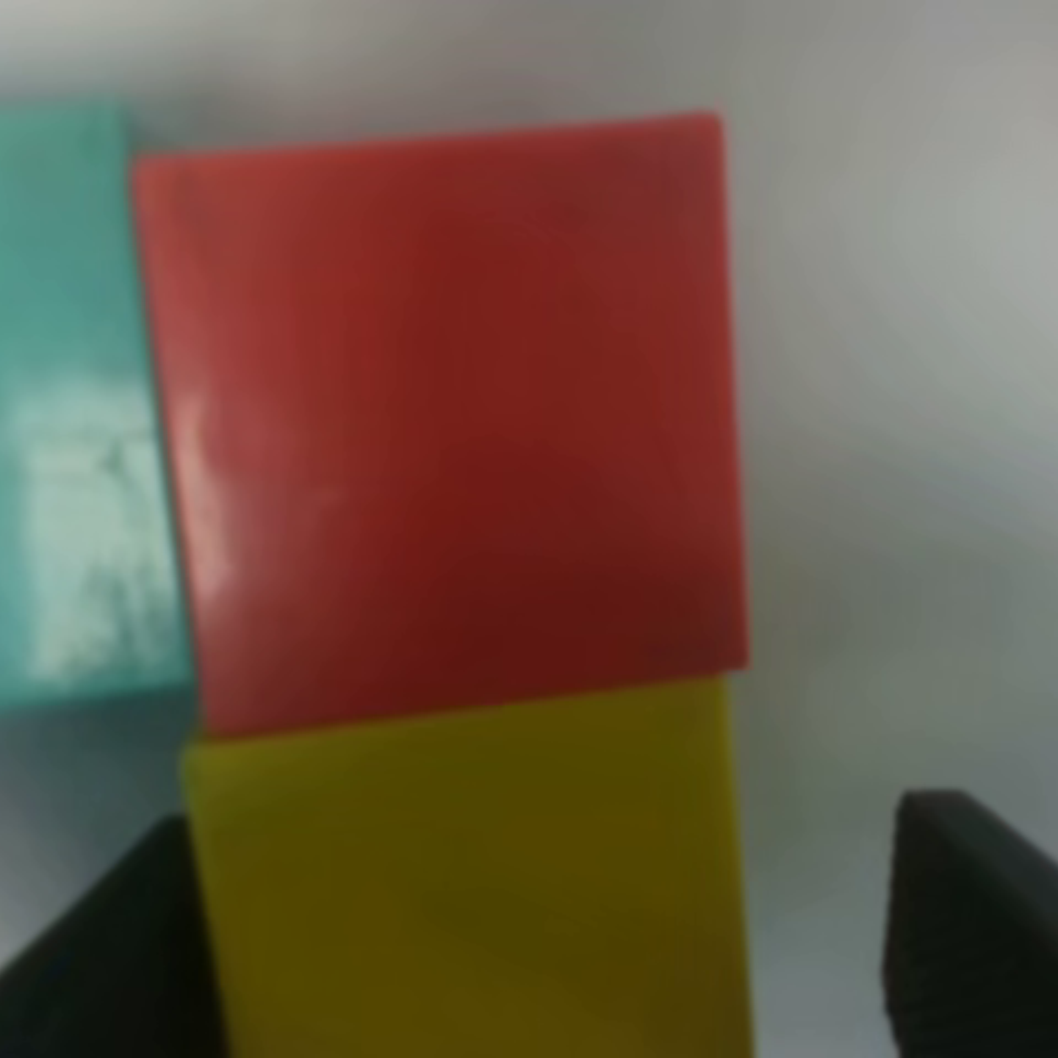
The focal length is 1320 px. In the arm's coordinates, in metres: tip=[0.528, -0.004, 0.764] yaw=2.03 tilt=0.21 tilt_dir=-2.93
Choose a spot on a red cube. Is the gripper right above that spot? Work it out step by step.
Red cube: pixel (448, 406)
Spot straight below the gripper: (549, 878)
Gap right in the picture ≈ -0.008 m
Gap up in the picture ≈ 0.044 m
Picture right, in the arm's axes = (cos(yaw), sin(yaw)) = (cos(2.03), sin(2.03)) = (-0.443, 0.896)
Picture up, in the arm's axes = (-sin(yaw), cos(yaw)) = (-0.896, -0.443)
Move = gap right × picture right + gap up × picture up = -0.008 × (-0.443, 0.896) + 0.044 × (-0.896, -0.443) = (-0.036, -0.027) m
Goal = tip + move = (0.528, -0.004) + (-0.036, -0.027) = (0.492, -0.031) m
Distance to move = √((-0.036)² + (-0.027)²) = 0.045 m
Lined up (within 0.02 m)? 0.045 ≥ 0.02, so no
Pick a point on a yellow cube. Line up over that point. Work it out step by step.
Yellow cube: pixel (470, 871)
Spot straight below the gripper: (549, 878)
Gap right in the picture ≈ -0.008 m
Gap up in the picture ≈ 0.009 m
Picture right, in the arm's axes = (cos(yaw), sin(yaw)) = (cos(2.03), sin(2.03)) = (-0.443, 0.896)
Picture up, in the arm's axes = (-sin(yaw), cos(yaw)) = (-0.896, -0.443)
Move = gap right × picture right + gap up × picture up = -0.008 × (-0.443, 0.896) + 0.009 × (-0.896, -0.443) = (-0.005, -0.011) m
Goal = tip + move = (0.528, -0.004) + (-0.005, -0.011) = (0.523, -0.015) m
Distance to move = √((-0.005)² + (-0.011)²) = 0.012 m
Lined up before the move (within 0.02 m)? 0.012 < 0.02, so yes
